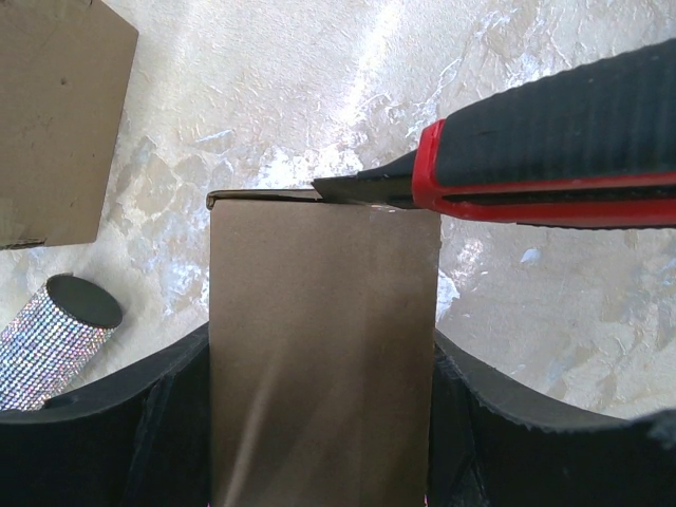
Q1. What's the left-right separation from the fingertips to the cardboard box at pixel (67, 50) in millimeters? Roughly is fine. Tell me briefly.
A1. Something like 104 millimeters to the left.

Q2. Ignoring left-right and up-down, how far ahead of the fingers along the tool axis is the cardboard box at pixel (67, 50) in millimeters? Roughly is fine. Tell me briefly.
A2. About 92 millimeters.

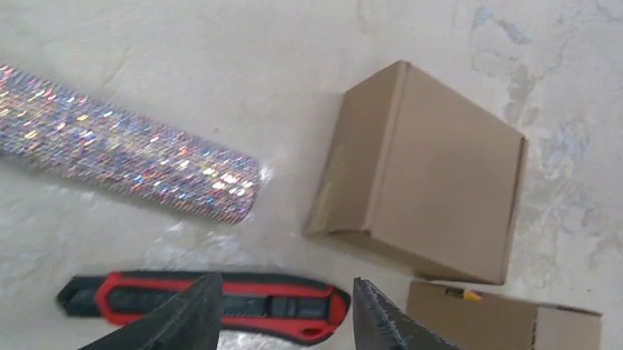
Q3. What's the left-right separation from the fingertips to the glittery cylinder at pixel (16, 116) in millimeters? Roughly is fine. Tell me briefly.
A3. Something like 114 millimeters to the left.

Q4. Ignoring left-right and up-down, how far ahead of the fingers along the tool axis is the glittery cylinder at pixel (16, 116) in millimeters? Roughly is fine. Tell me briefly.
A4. About 70 millimeters.

